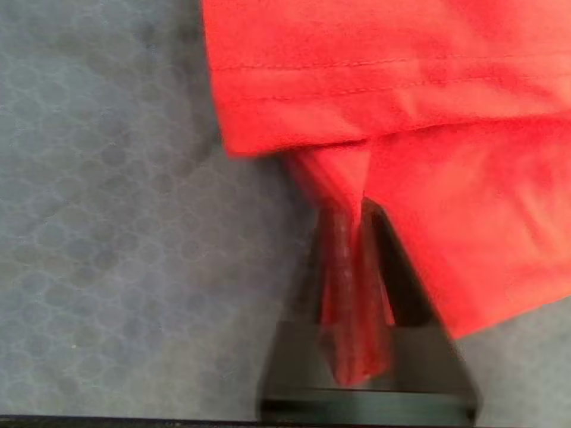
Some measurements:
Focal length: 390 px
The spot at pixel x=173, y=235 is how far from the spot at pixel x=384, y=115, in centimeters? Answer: I get 8.4 centimeters.
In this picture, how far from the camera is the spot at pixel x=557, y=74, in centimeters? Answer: About 14.1 centimeters.
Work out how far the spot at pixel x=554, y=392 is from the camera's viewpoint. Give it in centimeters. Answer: Estimated at 17.5 centimeters.
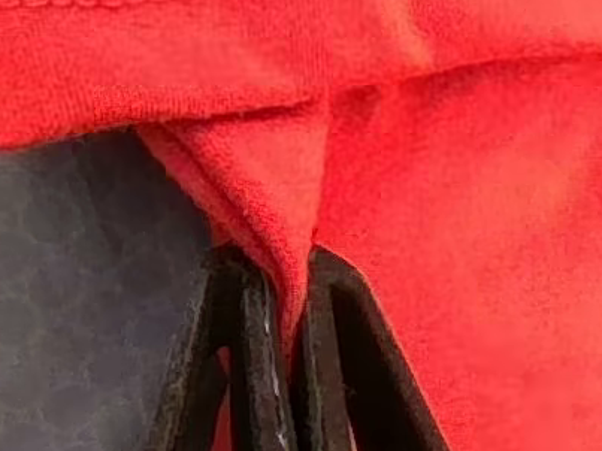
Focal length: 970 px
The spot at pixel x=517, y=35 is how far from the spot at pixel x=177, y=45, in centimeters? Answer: I get 5.2 centimeters.
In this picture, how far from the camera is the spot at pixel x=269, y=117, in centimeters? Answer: About 12.7 centimeters.
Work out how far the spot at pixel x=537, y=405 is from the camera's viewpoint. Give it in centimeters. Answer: Estimated at 15.5 centimeters.
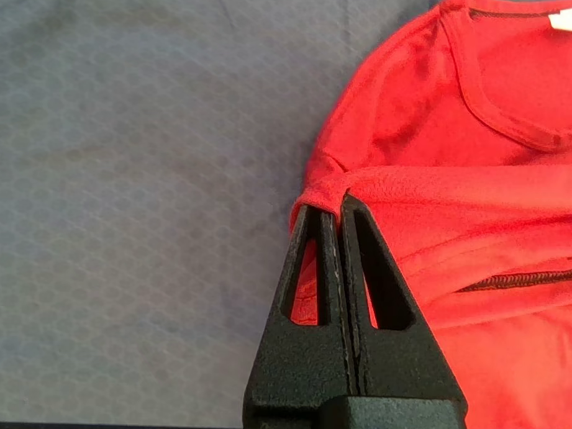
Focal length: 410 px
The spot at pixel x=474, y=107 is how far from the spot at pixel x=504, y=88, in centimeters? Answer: I get 2.9 centimeters.
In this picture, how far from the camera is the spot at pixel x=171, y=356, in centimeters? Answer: About 18.8 centimeters.
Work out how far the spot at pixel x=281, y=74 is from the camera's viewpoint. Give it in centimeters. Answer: Estimated at 20.5 centimeters.
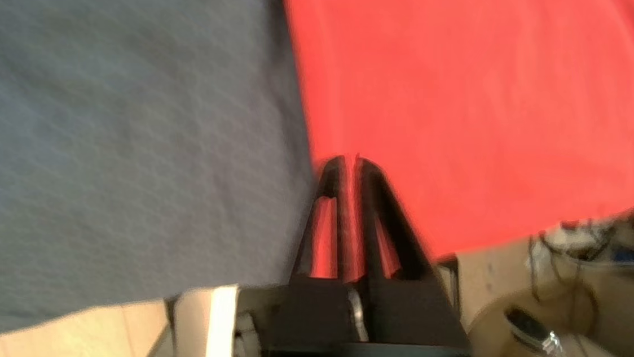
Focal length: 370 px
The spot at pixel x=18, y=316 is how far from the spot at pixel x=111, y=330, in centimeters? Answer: I get 64.9 centimeters.
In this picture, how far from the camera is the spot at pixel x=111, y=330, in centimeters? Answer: About 71.2 centimeters.
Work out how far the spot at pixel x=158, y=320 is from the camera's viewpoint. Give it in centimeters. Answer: Estimated at 74.4 centimeters.
